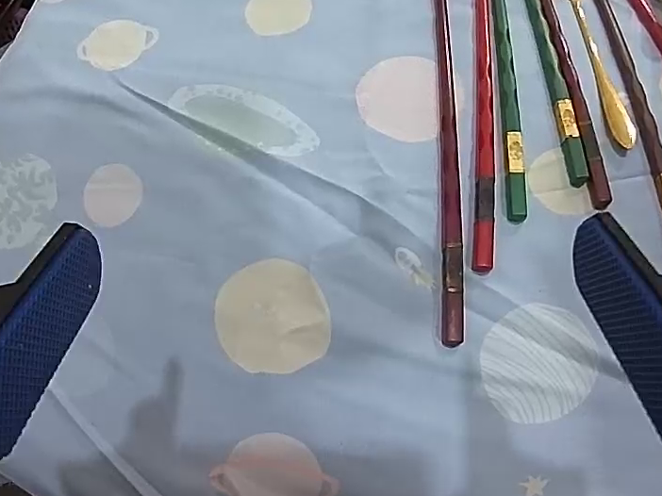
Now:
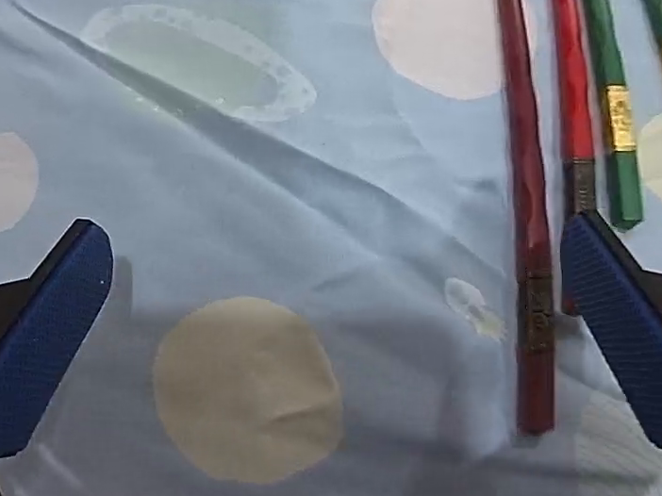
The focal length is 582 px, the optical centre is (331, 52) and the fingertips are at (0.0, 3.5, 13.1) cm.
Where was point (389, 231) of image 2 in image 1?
[362, 220]
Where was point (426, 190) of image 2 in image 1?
[386, 196]
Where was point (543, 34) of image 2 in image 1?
[469, 100]
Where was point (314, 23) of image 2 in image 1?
[319, 96]
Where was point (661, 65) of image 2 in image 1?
[553, 117]
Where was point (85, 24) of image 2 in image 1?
[170, 97]
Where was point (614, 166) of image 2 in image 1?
[508, 182]
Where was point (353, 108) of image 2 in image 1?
[342, 149]
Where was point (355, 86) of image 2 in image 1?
[343, 135]
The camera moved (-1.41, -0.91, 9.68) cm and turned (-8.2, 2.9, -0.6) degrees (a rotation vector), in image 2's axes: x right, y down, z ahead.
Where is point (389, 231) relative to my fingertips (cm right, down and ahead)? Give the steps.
Same point in image 1: (362, 220)
Lens distortion: small
Without the rotation = (362, 220) rotated by (8.2, -2.9, 0.6) degrees = (331, 133)
Shift in y = 133 − 231 = -98 px
Pixels from centre = 133 − 52 = 81 px
Depth = (focal length × move down − pixels from centre × move ahead) ÷ shift = (582 × (-0.91) − 81 × 9.68) ÷ (-98) = (-529.62 − 784.08) ÷ (-98) = -1313.7 ÷ (-98) = 13.4 cm
Right of the camera ≈ 1.4 cm
Down from the camera ≈ 4.3 cm
From the fingertips = (right, down, depth) − fingertips = (1.4, 4.3, 13.4) − (0.0, 3.5, 13.1) = (1.4, 0.8, 0.3) cm
Between the fingers? yes
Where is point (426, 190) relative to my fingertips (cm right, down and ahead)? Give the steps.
Same point in image 1: (386, 196)
Lens distortion: small
Without the rotation = (386, 196) rotated by (8.2, -2.9, 0.6) degrees = (354, 110)
Shift in y = 110 − 190 = -80 px
Pixels from centre = 110 − 52 = 58 px
Depth = (focal length × move down − pixels from centre × move ahead) ÷ shift = (582 × (-0.91) − 58 × 9.68) ÷ (-80) = (-529.62 − 561.44) ÷ (-80) = -1091.06 ÷ (-80) = 13.6 cm
Right of the camera = (x − centre x) × depth ÷ focal length = (426 − 331) × 13.6 ÷ 582 = 2.2 cm
Down from the camera = (y − centre y) × depth ÷ focal length = (190 − 52) × 13.6 ÷ 582 = 3.2 cm
From the fingertips = (right, down, depth) − fingertips = (2.2, 3.2, 13.6) − (0.0, 3.5, 13.1) = (2.2, -0.3, 0.5) cm
Between the fingers? maybe
